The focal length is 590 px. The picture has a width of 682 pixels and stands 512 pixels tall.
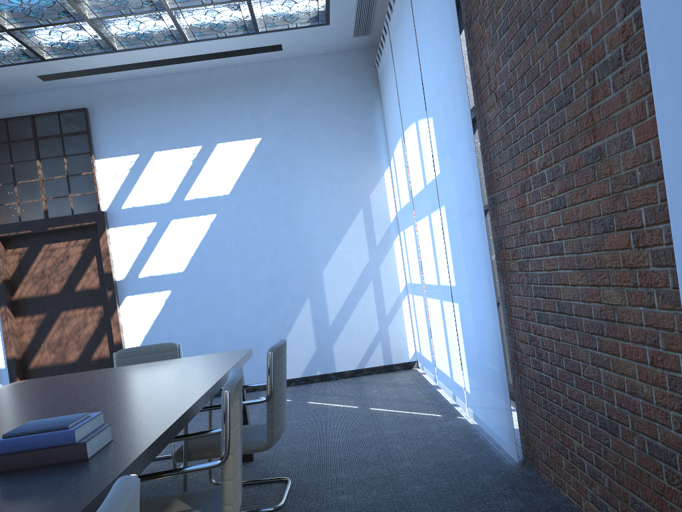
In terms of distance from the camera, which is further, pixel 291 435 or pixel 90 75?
pixel 90 75

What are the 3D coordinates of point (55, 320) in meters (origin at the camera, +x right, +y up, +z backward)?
(-3.51, -0.50, -7.27)

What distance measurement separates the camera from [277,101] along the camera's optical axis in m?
7.26

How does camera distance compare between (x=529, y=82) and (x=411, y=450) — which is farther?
(x=411, y=450)

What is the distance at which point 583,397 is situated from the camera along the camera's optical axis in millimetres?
2584

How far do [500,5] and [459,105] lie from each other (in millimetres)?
783

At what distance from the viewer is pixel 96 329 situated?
7.27m

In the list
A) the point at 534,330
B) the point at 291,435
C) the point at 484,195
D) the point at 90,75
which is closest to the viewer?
the point at 534,330

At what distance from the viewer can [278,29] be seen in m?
6.42

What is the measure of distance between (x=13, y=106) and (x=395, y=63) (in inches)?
186

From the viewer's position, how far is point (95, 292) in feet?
23.9

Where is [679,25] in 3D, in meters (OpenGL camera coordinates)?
(0.85, 0.64, -1.48)

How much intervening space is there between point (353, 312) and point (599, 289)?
5.10 meters

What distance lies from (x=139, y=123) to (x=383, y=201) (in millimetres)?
3144

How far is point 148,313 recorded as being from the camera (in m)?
7.23

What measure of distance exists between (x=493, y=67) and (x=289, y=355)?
4829 mm

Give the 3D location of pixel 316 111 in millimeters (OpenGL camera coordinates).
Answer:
(-308, 2068, -7276)

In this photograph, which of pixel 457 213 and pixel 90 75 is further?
pixel 90 75

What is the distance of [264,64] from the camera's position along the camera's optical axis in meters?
7.26

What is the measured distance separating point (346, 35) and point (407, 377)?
4.00m

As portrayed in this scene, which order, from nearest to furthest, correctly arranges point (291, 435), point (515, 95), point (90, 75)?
1. point (515, 95)
2. point (291, 435)
3. point (90, 75)

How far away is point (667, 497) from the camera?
6.55 ft

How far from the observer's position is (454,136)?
12.8 ft
